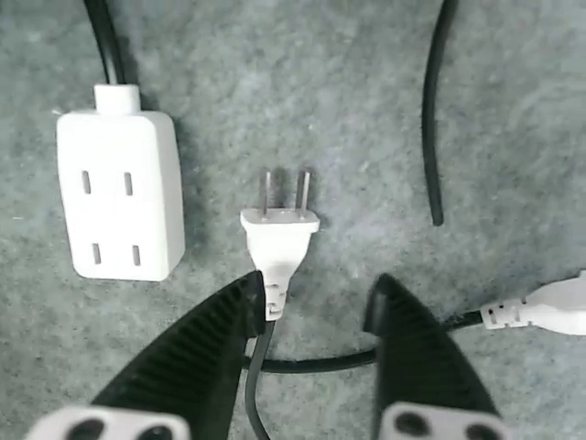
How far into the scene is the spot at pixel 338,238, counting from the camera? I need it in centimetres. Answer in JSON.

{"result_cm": 14.6}

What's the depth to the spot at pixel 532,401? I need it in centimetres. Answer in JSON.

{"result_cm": 17.8}

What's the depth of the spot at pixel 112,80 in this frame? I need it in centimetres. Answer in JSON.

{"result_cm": 11.8}

